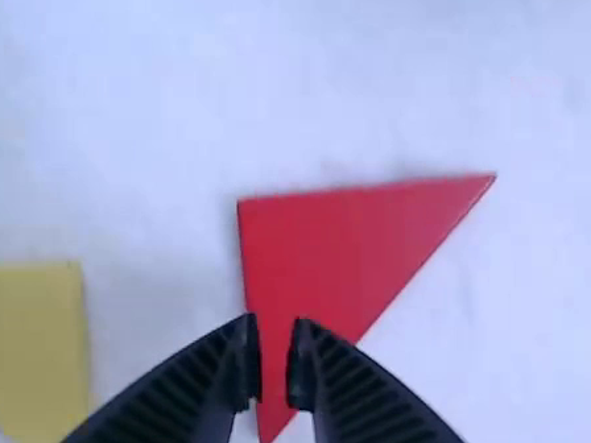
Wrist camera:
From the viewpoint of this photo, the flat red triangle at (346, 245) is 16.4 centimetres away.
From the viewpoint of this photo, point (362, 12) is 15.9 centimetres away.
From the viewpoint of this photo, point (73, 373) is 16.6 centimetres away.
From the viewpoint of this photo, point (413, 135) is 16.2 centimetres away.
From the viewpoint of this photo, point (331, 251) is 16.4 centimetres away.
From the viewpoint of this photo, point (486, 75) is 16.0 centimetres away.
